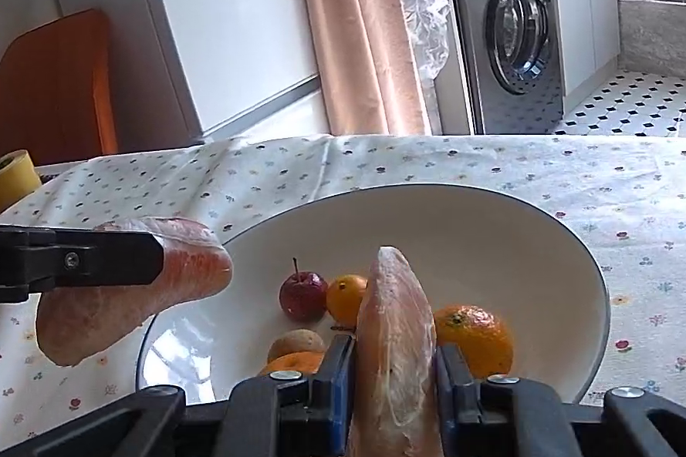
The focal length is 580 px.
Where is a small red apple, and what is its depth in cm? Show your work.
Pixel: (305, 295)
Edges: (293, 321), (315, 272)
Size in the image = √((315 - 293)² + (321 - 272)²) = 54 px
Actual size ≈ 2.8 cm
Depth = focal length × actual size / size in the image = 580 × 2.8 / 54 = 30.1 cm
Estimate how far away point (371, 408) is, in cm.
10.9
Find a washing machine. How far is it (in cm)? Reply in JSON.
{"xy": [511, 21], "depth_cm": 179.6}
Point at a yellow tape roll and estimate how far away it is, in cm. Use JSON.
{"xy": [5, 177], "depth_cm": 52.2}
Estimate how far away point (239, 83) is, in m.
1.116
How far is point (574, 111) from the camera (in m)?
2.294
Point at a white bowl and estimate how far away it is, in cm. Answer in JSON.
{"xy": [546, 260], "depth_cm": 26.5}
